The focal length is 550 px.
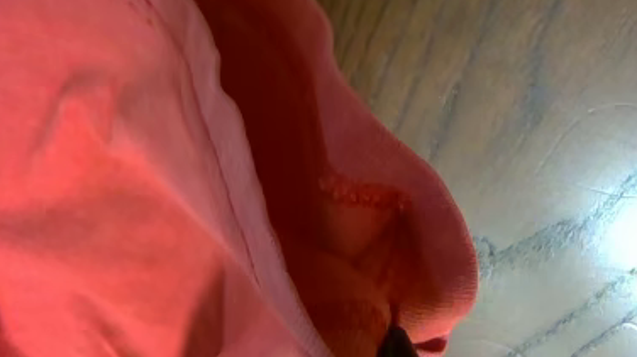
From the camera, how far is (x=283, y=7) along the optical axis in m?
0.16

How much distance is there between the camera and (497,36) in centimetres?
15.9

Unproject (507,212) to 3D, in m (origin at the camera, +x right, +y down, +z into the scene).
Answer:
(0.063, 0.011, 0.178)

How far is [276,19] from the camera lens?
15.9 centimetres

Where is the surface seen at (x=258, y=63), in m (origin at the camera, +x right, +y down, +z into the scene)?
(-0.017, -0.034, 0.163)

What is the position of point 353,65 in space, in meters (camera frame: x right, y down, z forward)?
(0.011, -0.036, 0.173)

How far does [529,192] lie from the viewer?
0.17 m

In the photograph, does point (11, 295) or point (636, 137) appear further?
point (11, 295)

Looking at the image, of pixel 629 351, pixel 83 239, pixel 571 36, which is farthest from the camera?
pixel 83 239

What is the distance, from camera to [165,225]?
20.0 cm

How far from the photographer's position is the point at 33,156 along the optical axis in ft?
0.67

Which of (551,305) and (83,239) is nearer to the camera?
(551,305)

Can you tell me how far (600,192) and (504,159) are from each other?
32mm

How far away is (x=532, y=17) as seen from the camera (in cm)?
15.5

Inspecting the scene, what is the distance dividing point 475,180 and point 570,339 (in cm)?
7.0

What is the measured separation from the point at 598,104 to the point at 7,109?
19.6 centimetres

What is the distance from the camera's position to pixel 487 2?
0.512 ft

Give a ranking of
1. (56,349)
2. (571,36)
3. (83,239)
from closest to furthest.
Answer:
(571,36) → (83,239) → (56,349)

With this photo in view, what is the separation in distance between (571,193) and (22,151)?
190 millimetres

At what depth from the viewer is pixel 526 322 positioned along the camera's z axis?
0.627 feet

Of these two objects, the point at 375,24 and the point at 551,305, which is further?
the point at 551,305

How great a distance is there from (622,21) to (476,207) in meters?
0.07
